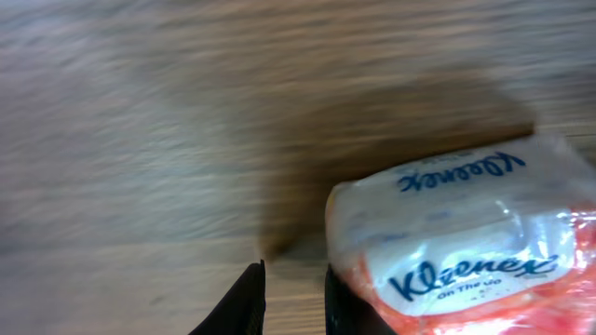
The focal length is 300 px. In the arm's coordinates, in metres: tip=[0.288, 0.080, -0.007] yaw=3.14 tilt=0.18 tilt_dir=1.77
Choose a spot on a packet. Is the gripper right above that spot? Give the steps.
Packet: at (462, 229)
Where the gripper would land: (293, 261)
Gap right in the picture ≈ 0.036 m
Gap up in the picture ≈ 0.034 m
Picture right, in the arm's axes = (cos(yaw), sin(yaw)) = (cos(3.14), sin(3.14)) = (-1.000, 0.002)
Picture up, in the arm's axes = (-sin(yaw), cos(yaw)) = (-0.002, -1.000)
Move = gap right × picture right + gap up × picture up = 0.036 × (-1.000, 0.002) + 0.034 × (-0.002, -1.000) = (-0.036, -0.034) m
Target = tip + move = (0.288, 0.080) + (-0.036, -0.034) = (0.252, 0.046) m
Length of the move = √((-0.036)² + (-0.034)²) = 0.050 m
Lined up (within 0.02 m)? 0.050 ≥ 0.02, so no
